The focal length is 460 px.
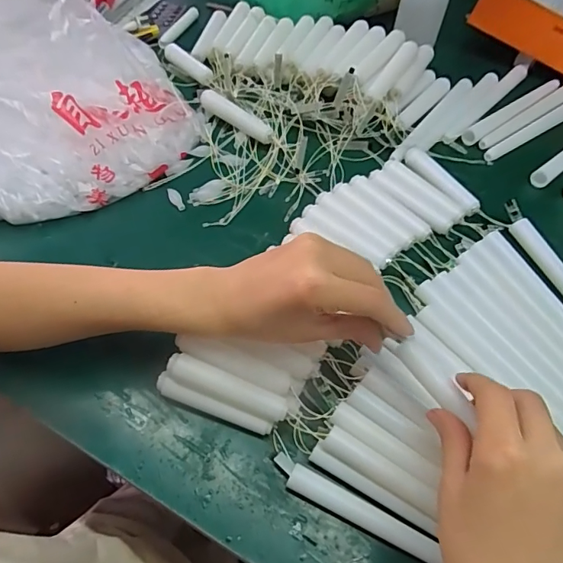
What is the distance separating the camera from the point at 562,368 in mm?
361

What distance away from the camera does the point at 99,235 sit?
44.2cm

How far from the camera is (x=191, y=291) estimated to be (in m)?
0.299

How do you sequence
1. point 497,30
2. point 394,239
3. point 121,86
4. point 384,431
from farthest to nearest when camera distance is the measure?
point 497,30 > point 121,86 > point 394,239 > point 384,431

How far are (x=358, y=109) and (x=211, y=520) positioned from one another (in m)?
0.412

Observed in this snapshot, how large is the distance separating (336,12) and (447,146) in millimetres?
227

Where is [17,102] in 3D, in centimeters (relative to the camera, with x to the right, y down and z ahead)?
(-24.5, -16.2, 43.0)

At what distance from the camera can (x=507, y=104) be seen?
531 mm

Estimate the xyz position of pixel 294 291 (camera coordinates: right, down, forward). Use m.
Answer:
(0.006, 0.007, 0.263)

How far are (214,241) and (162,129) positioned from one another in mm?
135

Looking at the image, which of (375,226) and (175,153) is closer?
(375,226)

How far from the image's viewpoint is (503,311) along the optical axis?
0.387 meters

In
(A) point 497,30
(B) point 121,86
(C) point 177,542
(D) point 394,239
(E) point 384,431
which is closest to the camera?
(E) point 384,431

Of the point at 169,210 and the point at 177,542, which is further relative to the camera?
the point at 177,542

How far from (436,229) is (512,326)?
0.109 meters

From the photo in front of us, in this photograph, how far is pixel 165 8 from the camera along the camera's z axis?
2.189 ft

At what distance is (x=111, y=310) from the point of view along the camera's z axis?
0.981 feet

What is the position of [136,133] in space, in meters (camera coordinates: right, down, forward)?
(-0.144, -0.142, 0.464)

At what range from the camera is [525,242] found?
430mm

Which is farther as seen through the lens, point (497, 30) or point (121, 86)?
point (497, 30)

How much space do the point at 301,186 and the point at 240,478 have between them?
0.286 metres

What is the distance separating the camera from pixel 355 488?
0.977ft

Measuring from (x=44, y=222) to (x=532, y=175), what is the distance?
472mm
